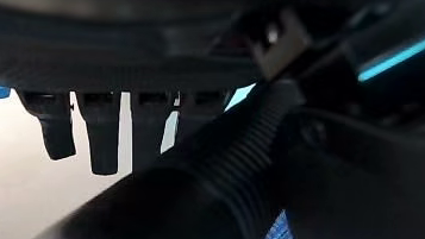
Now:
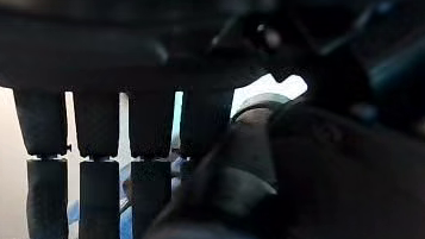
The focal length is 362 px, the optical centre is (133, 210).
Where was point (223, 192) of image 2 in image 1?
on the gripper
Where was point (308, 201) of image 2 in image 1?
on the gripper
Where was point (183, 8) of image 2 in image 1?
on the gripper
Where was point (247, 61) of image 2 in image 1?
on the gripper
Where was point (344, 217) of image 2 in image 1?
on the gripper
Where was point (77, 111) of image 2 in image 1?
on the gripper
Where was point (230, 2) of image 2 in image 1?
on the gripper
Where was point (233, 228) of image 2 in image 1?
on the gripper
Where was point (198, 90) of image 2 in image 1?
on the gripper
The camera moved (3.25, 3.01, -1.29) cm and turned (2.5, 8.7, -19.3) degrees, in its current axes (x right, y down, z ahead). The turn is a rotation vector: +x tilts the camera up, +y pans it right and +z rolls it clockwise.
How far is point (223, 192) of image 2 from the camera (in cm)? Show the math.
In image 1: it moves with the camera, so can't triangulate
Depth by eye ~ 7.1 cm
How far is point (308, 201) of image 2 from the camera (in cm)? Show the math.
In image 1: it moves with the camera, so can't triangulate
Depth by eye ~ 6.8 cm
